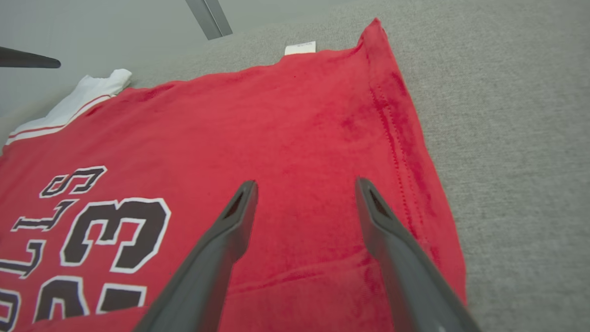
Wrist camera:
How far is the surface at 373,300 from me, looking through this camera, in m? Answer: 0.090m
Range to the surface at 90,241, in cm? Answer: 15.0cm
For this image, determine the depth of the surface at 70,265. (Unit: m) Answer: 0.143m
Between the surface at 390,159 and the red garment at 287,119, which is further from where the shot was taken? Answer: the red garment at 287,119
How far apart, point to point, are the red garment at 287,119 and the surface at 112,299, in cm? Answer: 14.1cm
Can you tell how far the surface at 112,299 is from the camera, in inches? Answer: 4.8in
